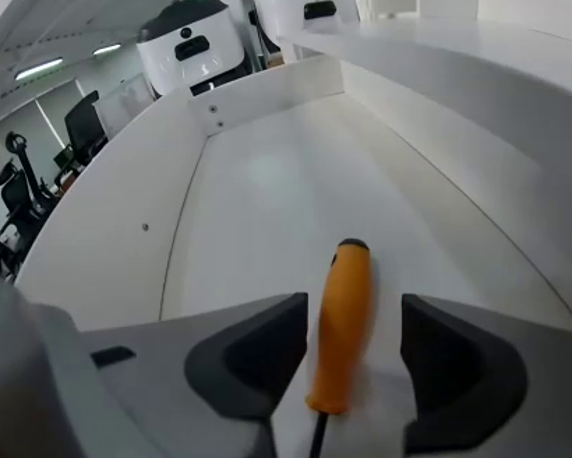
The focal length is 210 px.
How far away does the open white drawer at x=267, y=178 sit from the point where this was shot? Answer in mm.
246
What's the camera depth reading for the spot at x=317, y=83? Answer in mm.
337
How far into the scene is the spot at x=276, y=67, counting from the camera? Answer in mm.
318
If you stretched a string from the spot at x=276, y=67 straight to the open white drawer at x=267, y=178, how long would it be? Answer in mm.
234
